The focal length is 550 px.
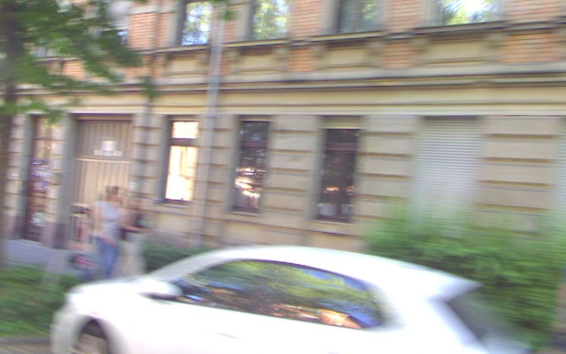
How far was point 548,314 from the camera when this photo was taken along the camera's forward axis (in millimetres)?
7686

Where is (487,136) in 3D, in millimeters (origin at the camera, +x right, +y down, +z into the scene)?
(3482, -644, 9844)

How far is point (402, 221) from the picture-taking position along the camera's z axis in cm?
892

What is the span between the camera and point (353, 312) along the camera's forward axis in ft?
12.0

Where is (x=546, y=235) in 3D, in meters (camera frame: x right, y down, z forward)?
(3.75, 0.82, 8.16)

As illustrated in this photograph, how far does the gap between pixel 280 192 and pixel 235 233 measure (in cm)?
143

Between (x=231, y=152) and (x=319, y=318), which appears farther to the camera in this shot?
(x=231, y=152)

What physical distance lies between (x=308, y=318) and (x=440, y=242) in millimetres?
4718

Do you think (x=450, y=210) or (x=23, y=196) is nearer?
(x=450, y=210)

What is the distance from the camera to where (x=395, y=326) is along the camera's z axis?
3474 millimetres

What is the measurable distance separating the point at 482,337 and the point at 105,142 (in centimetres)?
1242

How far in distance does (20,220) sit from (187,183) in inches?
203

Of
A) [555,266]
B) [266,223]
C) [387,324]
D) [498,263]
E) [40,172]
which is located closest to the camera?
[387,324]

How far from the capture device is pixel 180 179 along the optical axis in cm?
1300

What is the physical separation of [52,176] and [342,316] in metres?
12.7

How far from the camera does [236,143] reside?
1230cm

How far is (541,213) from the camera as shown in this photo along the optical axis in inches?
365

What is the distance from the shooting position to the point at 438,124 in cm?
1049

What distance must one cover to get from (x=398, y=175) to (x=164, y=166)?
574 centimetres

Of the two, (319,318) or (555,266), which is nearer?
(319,318)

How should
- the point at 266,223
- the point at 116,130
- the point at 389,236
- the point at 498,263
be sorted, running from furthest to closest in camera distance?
the point at 116,130 → the point at 266,223 → the point at 389,236 → the point at 498,263

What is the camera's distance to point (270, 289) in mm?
3952

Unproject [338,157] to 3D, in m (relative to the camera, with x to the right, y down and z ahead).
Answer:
(1.33, -0.44, 13.78)
